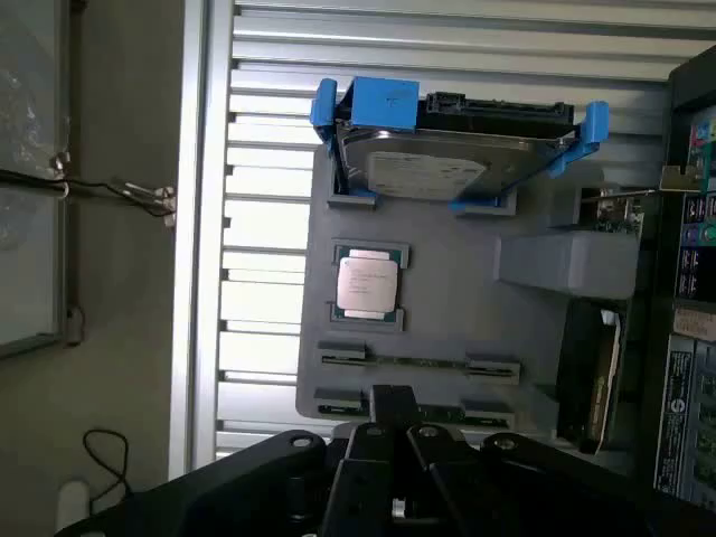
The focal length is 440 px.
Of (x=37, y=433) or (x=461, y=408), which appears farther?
(x=37, y=433)

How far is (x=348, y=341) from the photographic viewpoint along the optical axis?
0.331 m

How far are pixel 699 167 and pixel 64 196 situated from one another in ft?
2.033

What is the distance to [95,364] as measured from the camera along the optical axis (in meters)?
1.190

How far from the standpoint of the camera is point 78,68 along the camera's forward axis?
1.143 m

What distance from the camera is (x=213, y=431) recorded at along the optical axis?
34.5cm

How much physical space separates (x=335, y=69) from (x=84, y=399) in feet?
4.063

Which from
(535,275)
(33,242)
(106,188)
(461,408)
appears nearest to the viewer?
(535,275)

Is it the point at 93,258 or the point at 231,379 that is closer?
the point at 231,379

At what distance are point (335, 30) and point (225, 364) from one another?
0.885 ft

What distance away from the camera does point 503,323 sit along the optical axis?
0.329 metres

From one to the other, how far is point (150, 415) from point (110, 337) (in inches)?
9.43

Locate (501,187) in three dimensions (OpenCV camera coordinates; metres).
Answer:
(0.086, -0.051, 0.262)

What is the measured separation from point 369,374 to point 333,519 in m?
0.265

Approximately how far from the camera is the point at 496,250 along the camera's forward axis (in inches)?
12.87

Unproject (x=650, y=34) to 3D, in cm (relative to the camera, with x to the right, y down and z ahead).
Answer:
(21.8, -17.8, 32.3)

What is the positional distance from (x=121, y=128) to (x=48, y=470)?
37.96 inches

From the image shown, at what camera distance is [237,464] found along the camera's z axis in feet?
0.302

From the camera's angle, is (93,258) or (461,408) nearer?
(461,408)

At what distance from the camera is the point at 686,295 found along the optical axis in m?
0.303

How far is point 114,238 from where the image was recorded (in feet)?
3.832

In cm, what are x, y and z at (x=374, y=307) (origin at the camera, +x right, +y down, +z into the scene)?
(1.2, 2.4, 31.7)

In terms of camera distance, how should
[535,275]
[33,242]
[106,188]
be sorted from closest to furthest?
1. [535,275]
2. [106,188]
3. [33,242]
